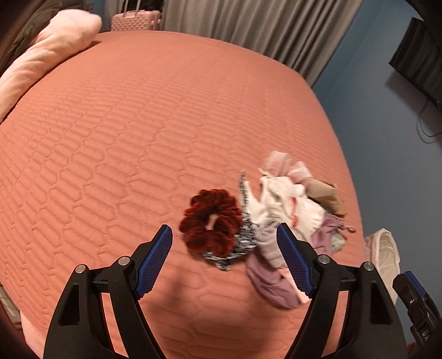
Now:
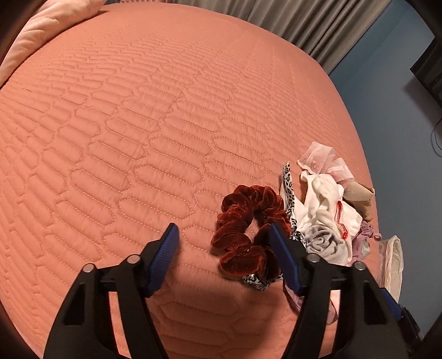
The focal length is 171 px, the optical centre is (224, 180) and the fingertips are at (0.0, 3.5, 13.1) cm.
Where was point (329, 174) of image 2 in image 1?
[287, 176]
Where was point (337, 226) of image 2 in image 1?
[288, 217]
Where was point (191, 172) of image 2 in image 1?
[169, 183]
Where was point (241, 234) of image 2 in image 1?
[198, 221]
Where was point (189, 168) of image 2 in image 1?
[168, 180]
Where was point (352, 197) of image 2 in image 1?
[315, 194]
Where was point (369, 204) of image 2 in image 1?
[334, 198]
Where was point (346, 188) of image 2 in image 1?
[307, 187]
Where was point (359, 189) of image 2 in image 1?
[320, 186]
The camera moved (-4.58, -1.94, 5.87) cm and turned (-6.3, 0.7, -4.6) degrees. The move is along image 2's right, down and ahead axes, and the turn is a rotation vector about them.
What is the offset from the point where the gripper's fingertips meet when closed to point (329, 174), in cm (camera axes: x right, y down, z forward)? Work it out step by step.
In image 1: (287, 176)
Lens distortion: too large to triangulate
Depth by eye ~ 21.5 cm
Right of the camera ~ 15.2 cm
Down from the camera ~ -1.0 cm
Offset = (right, down, depth) - fingertips = (15.2, -1.0, 21.5) - (0.0, 3.5, 13.1) = (15.2, -4.5, 8.4) cm
Between the fingers? no
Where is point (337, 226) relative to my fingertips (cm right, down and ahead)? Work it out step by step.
In image 1: (288, 217)
Lens distortion: too large to triangulate
Depth by eye ~ 15.2 cm
Right of the camera ~ 12.4 cm
Down from the camera ~ 5.0 cm
Offset = (right, down, depth) - fingertips = (12.4, 5.0, 15.2) - (0.0, 3.5, 13.1) = (12.4, 1.5, 2.1) cm
Between the fingers? no
